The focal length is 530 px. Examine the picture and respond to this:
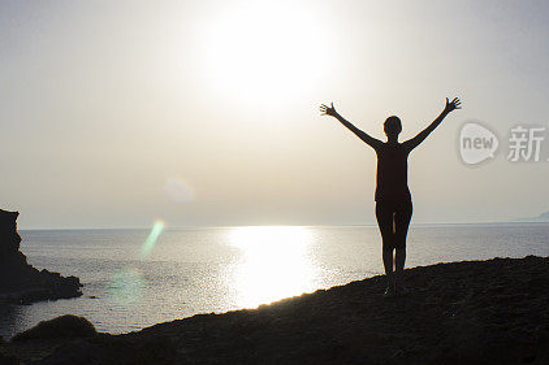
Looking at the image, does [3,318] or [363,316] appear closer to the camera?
[363,316]

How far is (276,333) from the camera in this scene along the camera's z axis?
34.0 ft

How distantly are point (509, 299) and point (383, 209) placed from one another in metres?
2.53

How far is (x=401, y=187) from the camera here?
1037 centimetres

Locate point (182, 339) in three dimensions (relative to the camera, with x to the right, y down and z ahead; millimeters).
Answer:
(-1892, 3205, 11002)

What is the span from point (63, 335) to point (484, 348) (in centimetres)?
876

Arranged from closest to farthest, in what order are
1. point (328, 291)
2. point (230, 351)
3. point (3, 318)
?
point (230, 351) → point (328, 291) → point (3, 318)

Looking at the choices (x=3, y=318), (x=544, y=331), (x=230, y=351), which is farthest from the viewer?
(x=3, y=318)

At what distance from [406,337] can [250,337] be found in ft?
9.81

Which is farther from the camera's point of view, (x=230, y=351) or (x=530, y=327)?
(x=230, y=351)

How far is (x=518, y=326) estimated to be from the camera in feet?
27.9

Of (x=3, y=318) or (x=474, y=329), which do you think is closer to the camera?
(x=474, y=329)

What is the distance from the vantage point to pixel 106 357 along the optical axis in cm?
942

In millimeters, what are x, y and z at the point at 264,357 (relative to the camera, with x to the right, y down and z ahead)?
(-199, 3046, 9538)

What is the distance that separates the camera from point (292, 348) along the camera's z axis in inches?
378

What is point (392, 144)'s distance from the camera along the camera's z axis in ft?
34.0

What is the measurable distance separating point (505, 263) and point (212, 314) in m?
6.62

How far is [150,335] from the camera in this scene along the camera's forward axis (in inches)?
419

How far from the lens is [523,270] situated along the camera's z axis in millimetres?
11081

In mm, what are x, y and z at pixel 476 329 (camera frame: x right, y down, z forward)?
(3028, 2216, 8580)

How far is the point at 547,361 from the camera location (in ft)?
25.6

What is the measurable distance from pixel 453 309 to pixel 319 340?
238 centimetres

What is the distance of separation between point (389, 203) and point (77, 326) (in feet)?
24.8
